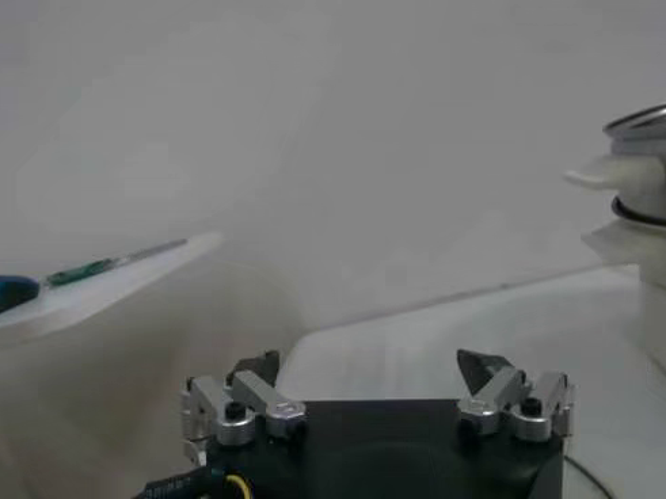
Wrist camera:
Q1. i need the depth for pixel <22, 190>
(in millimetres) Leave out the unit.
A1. 747

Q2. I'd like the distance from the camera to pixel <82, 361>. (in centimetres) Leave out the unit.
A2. 84.1

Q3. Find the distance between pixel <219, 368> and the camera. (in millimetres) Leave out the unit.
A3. 801

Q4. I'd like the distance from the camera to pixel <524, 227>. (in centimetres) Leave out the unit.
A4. 66.2

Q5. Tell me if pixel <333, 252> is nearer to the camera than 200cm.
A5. Yes

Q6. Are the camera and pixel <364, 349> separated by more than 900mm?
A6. No

